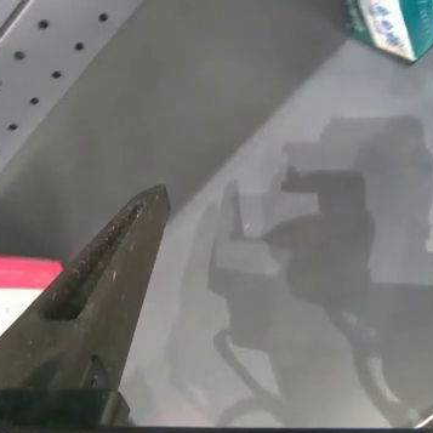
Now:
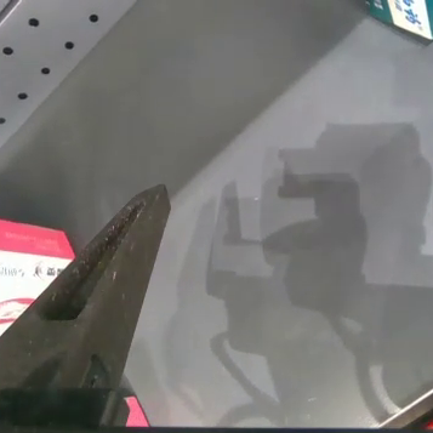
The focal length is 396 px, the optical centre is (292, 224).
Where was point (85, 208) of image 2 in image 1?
[78, 237]
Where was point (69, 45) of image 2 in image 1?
[57, 75]
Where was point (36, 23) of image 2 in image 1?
[24, 56]
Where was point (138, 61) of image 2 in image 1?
[125, 89]
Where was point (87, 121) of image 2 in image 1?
[78, 150]
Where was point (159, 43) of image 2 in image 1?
[145, 70]
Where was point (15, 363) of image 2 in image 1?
on the gripper
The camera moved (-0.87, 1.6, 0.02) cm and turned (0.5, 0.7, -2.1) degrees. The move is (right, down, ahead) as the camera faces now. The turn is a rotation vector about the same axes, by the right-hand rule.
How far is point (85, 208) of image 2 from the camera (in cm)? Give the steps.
Match in image 1: (78, 237)
Lens distortion: small
With the camera's turn undone = (78, 237) rotated by (-0.5, -0.7, 2.1) degrees = (71, 233)
Parallax in y = 233 - 208 = 25 px
Pixels from centre = 233 - 224 = 9 px
Depth = (focal length · move down - pixels from centre · move ahead) / parallax = (396 · 1.6 - 9 · 0.02) / 25 = (633.6 - 0.18) / 25 = 633.42 / 25 = 25.3 cm
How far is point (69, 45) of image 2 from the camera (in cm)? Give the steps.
Match in image 1: (57, 75)
Lens distortion: small
With the camera's turn undone = (57, 75) rotated by (-0.5, -0.7, 2.1) degrees = (57, 69)
Parallax in y = 69 - 45 = 24 px
Pixels from centre = 69 - 224 = -155 px
Depth = (focal length · move down - pixels from centre · move ahead) / parallax = (396 · 1.6 - (-155) · 0.02) / 24 = (633.6 - (-3.1)) / 24 = 636.7 / 24 = 26.5 cm
